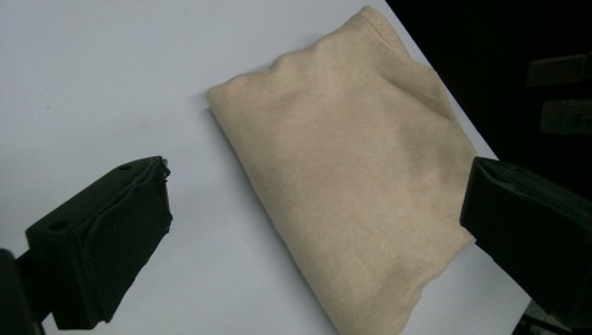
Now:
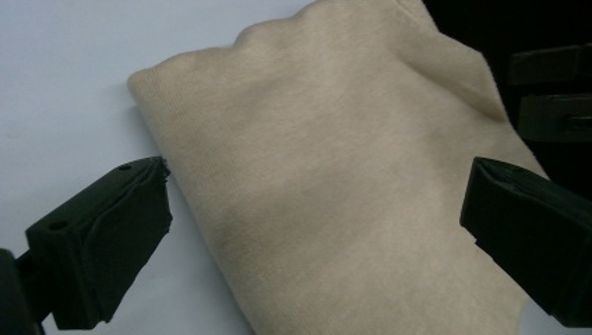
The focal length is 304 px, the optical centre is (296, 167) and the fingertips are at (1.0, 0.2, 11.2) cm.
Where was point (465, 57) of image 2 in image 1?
[425, 75]
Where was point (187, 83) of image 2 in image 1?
[243, 94]
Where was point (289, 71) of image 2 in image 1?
[306, 86]
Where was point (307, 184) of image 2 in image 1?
[317, 156]
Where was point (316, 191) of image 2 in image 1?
[322, 161]
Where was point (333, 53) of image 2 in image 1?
[335, 73]
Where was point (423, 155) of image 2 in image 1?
[395, 142]
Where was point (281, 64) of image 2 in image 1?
[300, 82]
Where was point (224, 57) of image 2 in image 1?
[265, 78]
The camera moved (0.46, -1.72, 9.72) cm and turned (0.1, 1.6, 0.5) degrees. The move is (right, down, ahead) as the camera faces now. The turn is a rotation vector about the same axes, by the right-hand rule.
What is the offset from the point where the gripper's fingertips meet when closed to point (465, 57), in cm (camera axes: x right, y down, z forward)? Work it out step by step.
Same point in image 1: (425, 75)
Lens distortion: small
Without the rotation = (425, 75) rotated by (-0.1, -1.6, -0.5) degrees = (414, 76)
Shift in x = 414 - 465 = -51 px
Pixels from centre = 414 - 296 = 118 px
Depth = (focal length * move right - pixels from centre * move ahead) / shift = (304 * 0.46 - 118 * 9.72) / (-51) = (139.84 - 1146.96) / (-51) = -1007.12 / (-51) = 19.7 cm
Right of the camera = (x - centre x) * depth / focal length = (465 - 296) * 19.7 / 304 = 11.0 cm
Down from the camera = (y - centre y) * depth / focal length = (57 - 167) * 19.7 / 304 = -7.1 cm
From the fingertips = (right, down, depth) - fingertips = (11.0, -7.1, 19.7) - (1.0, 0.2, 11.2) = (10.0, -7.3, 8.5) cm
Between the fingers? no
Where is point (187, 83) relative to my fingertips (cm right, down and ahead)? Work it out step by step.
Same point in image 1: (243, 94)
Lens distortion: small
Without the rotation = (243, 94) rotated by (-0.1, -1.6, -0.5) degrees = (234, 95)
Shift in x = 234 - 187 = 47 px
Pixels from centre = 234 - 296 = -62 px
Depth = (focal length * move right - pixels from centre * move ahead) / shift = (304 * 0.46 - (-62) * 9.72) / 47 = (139.84 - (-602.64)) / 47 = 742.48 / 47 = 15.8 cm
Right of the camera = (x - centre x) * depth / focal length = (187 - 296) * 15.8 / 304 = -5.7 cm
Down from the camera = (y - centre y) * depth / focal length = (83 - 167) * 15.8 / 304 = -4.4 cm
From the fingertips = (right, down, depth) - fingertips = (-5.7, -4.4, 15.8) - (1.0, 0.2, 11.2) = (-6.7, -4.6, 4.6) cm
Between the fingers? no
